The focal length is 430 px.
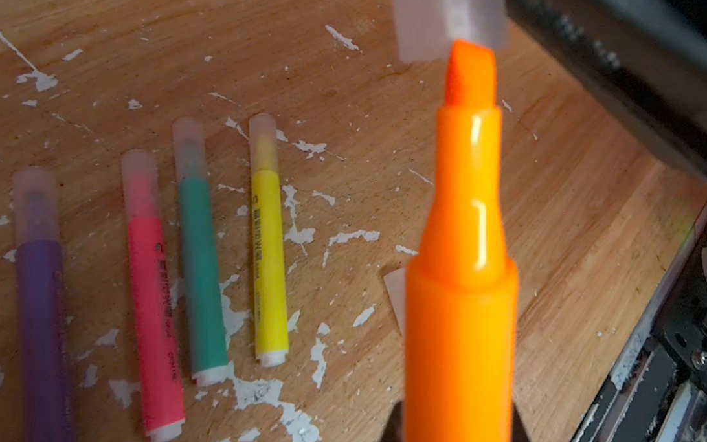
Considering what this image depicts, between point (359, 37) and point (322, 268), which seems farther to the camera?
point (359, 37)

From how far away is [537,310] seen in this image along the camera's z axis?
28.3 centimetres

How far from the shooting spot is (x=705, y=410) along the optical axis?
0.28 m

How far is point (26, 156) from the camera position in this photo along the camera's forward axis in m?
0.26

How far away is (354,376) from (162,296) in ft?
0.34

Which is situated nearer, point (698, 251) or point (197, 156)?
point (197, 156)

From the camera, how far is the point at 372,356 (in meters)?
0.26

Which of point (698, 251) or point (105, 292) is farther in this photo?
point (698, 251)

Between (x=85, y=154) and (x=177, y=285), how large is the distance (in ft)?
0.27

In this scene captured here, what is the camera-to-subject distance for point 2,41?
0.909 feet

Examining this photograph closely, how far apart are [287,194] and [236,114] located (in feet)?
0.19

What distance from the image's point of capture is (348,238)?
277 millimetres

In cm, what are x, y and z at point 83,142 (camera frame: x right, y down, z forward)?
(-14.1, -4.2, 26.8)

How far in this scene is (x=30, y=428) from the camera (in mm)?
218

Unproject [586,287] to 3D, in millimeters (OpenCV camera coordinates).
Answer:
(170, 46, 295)

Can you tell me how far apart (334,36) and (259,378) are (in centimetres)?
21.8

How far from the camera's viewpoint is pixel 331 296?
26.4cm

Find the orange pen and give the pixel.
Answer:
[458, 272]
